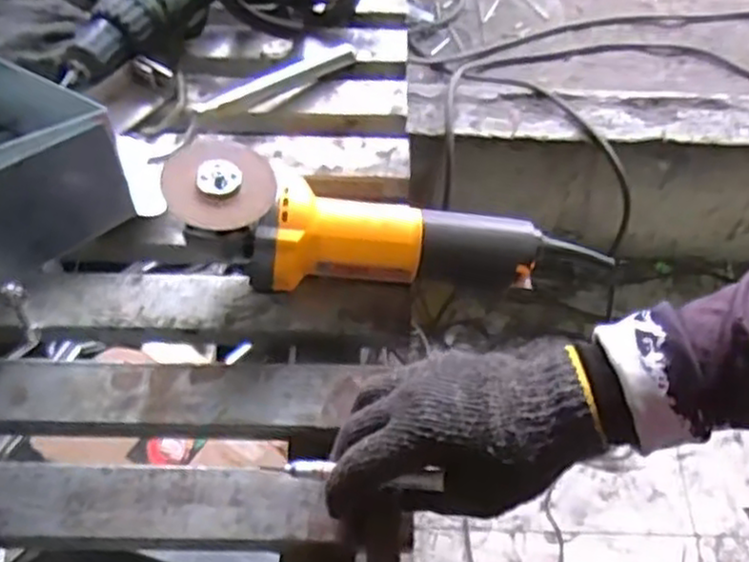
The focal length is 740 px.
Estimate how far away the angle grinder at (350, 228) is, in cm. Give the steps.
Edges: (179, 149), (613, 265)
Real size: about 33.8 cm
Apparent size = sqrt((613 - 179)^2 + (265 - 149)^2) = 449 px
Depth = focal length * real size / apparent size = 740 * 33.8 / 449 = 55.7 cm
